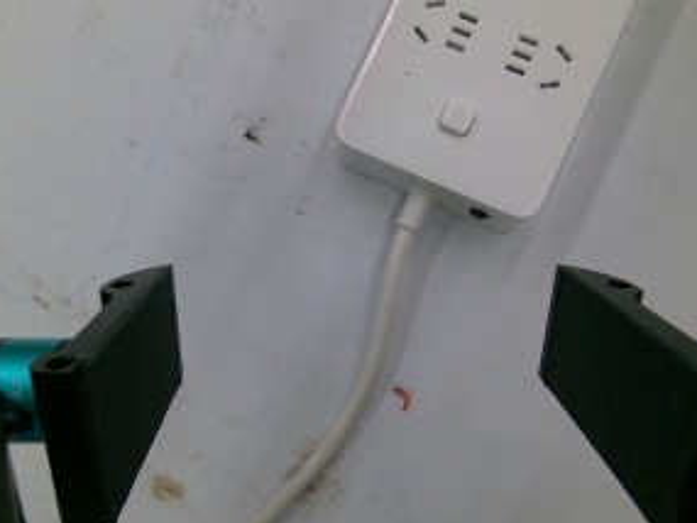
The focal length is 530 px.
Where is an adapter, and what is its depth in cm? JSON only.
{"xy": [483, 67], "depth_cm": 20.8}
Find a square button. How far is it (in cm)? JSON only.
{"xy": [458, 116], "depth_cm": 20.6}
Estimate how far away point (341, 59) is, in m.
0.244
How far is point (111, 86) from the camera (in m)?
0.254
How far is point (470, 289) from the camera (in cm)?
23.0
